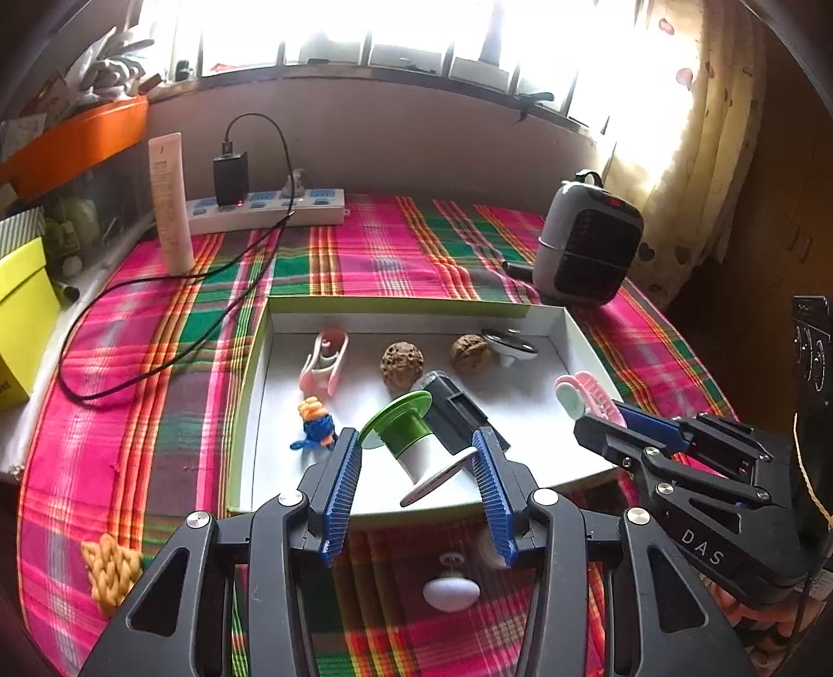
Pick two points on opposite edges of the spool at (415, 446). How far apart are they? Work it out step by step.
True size ≈ 3.2 cm
Endpoints: (386, 406), (442, 483)
Size in pixels = √((442 - 386)² + (483 - 406)²) = 95 px
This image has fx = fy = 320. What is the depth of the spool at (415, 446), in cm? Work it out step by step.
Depth = focal length × true size / size in pixels = 320 × 3.2 / 95 = 10.8 cm
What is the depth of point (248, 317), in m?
0.234
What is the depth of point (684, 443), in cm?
11.9
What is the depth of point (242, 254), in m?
0.295
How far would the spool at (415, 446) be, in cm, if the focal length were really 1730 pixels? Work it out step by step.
Depth = focal length × true size / size in pixels = 1730 × 3.2 / 95 = 58.3 cm
